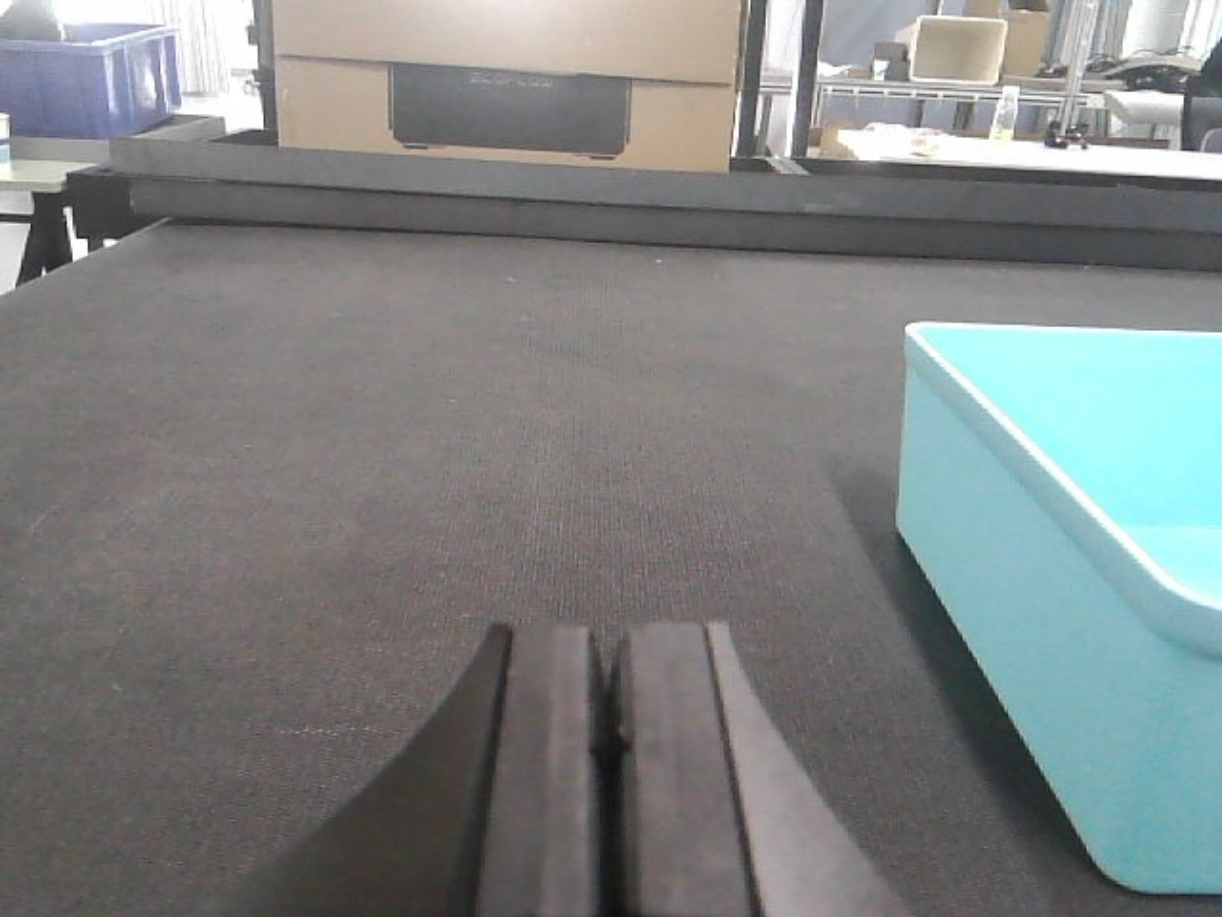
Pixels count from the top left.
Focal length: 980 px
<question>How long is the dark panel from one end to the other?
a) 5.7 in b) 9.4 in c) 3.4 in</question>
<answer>b</answer>
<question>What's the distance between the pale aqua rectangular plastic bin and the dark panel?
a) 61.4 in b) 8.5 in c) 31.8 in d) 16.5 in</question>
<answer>c</answer>
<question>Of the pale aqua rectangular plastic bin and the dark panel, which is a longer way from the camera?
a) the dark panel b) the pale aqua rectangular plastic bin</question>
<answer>a</answer>
